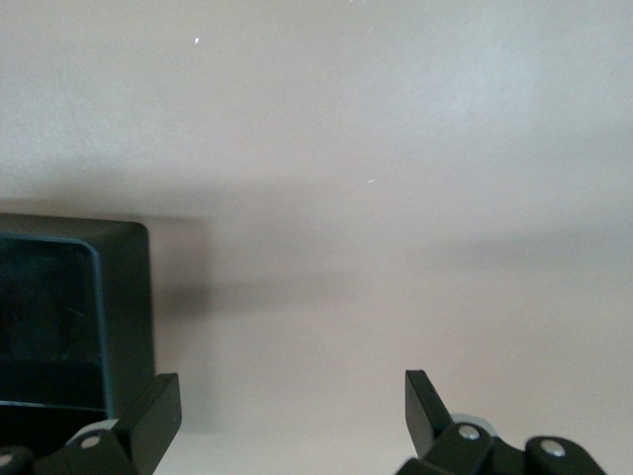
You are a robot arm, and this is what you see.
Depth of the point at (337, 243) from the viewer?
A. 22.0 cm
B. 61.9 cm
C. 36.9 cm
C
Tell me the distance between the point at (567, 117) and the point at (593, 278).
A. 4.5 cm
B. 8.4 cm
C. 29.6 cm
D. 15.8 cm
D
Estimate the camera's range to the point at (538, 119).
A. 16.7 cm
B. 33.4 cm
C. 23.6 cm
B
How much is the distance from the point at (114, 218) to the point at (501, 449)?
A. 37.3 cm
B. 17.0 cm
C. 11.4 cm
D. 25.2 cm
A
